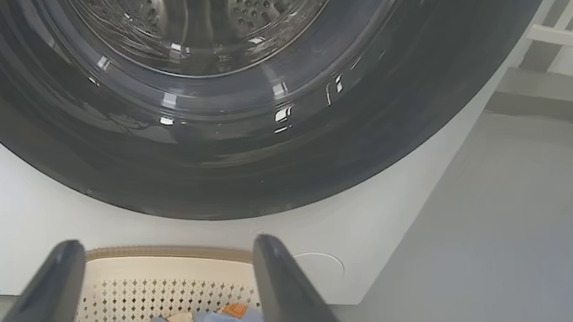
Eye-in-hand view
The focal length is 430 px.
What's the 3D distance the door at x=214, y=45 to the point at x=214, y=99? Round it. I'd say 5 centimeters.
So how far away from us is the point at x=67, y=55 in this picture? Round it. Roughly 34 centimeters.
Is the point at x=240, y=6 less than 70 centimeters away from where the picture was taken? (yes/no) yes
